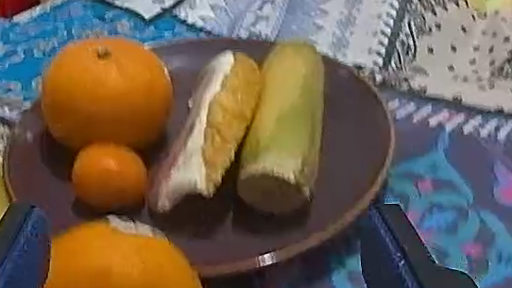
If the robot picked up the plate seen at [226, 238] and carried it over to the yellow-green corn-cob-like cylinder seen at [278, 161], would it move up or down in the image?
up
Does the yellow-green corn-cob-like cylinder have a width above 2cm?
Yes
